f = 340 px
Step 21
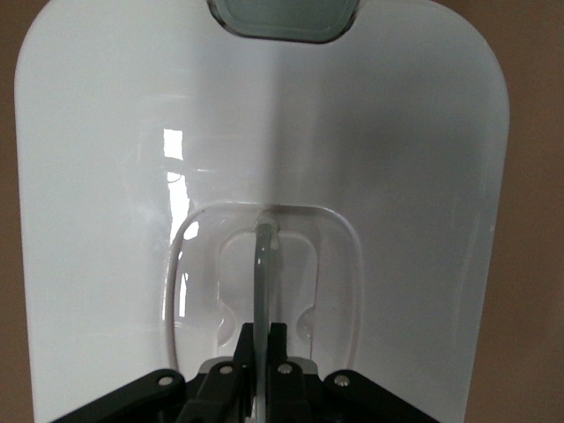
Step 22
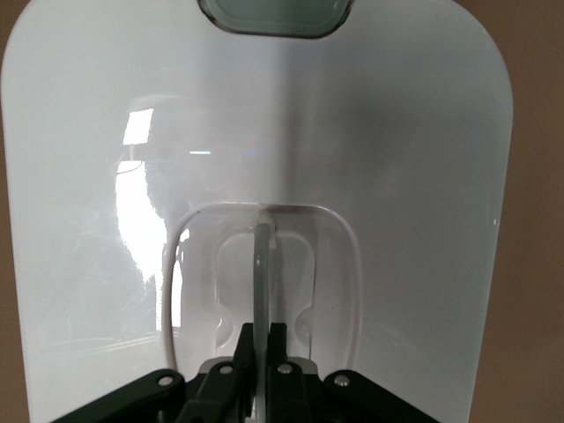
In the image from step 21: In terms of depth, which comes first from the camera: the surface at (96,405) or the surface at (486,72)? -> The surface at (96,405).
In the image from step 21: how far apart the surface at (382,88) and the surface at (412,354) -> 0.143 m.
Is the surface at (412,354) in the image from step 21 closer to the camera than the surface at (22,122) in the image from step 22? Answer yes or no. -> No.
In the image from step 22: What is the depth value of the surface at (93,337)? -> 0.165 m.
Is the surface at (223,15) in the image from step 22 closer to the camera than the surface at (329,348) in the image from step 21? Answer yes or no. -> Yes.
